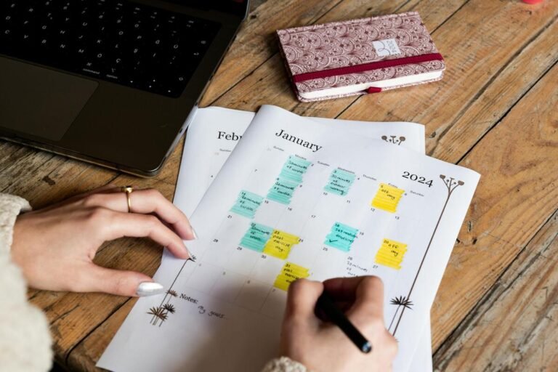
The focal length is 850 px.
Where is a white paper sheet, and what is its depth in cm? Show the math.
Pixel: (226, 137)
Edges: (189, 131), (429, 314)
Size in the image = √((429 - 189)² + (314 - 131)²) = 302 px
Actual size ≈ 27.5 cm
Depth = focal length · actual size / size in the image = 850 · 27.5 / 302 = 77.4 cm
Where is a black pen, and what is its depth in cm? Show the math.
Pixel: (342, 322)
Edges: (319, 297), (369, 352)
Size in the image = √((369 - 319)² + (352 - 297)²) = 74 px
Actual size ≈ 5.5 cm
Depth = focal length · actual size / size in the image = 850 · 5.5 / 74 = 63.2 cm
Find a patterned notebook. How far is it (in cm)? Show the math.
Pixel: (360, 57)
Edges: (285, 62), (437, 49)
Size in the image = √((437 - 285)² + (62 - 49)²) = 153 px
Actual size ≈ 14.6 cm
Depth = focal length · actual size / size in the image = 850 · 14.6 / 153 = 81.1 cm
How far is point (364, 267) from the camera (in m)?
0.70
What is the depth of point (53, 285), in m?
0.67
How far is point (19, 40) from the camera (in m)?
0.81
